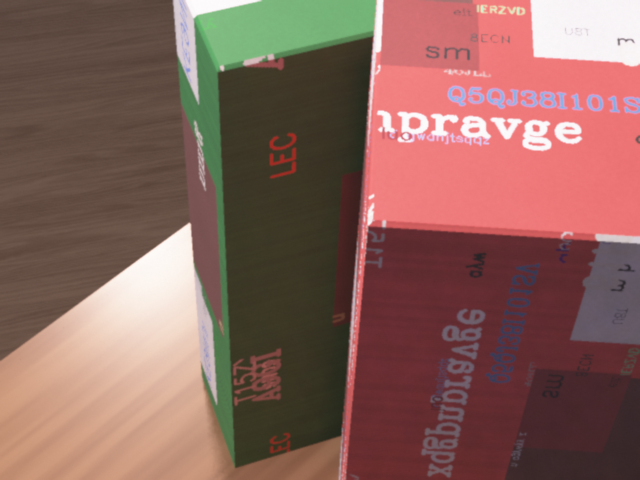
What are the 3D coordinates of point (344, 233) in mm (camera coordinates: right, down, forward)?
(6, -2, 354)

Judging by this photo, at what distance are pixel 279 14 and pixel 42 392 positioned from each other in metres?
0.194

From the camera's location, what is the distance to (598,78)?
25.0cm

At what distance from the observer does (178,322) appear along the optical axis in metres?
0.465

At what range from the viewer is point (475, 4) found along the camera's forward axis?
0.858 feet

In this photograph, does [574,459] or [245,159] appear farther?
[245,159]

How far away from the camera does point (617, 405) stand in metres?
0.267

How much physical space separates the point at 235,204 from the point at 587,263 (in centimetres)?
11.8

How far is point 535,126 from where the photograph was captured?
0.242m

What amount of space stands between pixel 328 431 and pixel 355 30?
17.1 cm

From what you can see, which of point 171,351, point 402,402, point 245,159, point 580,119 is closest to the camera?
point 580,119

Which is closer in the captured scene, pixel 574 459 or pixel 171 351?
pixel 574 459

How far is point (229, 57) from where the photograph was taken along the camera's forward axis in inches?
11.57

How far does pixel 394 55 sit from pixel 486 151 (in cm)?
2.8

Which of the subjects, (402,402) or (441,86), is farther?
(402,402)

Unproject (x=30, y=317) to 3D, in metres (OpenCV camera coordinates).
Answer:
(-0.421, 0.113, 1.969)

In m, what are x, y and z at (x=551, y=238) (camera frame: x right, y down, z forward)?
(0.039, 0.000, 0.228)

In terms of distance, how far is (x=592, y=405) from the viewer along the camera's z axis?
0.879ft

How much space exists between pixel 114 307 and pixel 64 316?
0.057 ft

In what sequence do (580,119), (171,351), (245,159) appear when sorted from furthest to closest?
1. (171,351)
2. (245,159)
3. (580,119)

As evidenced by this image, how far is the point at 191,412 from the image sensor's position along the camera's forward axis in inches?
17.46

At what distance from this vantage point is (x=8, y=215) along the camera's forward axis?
208.5cm
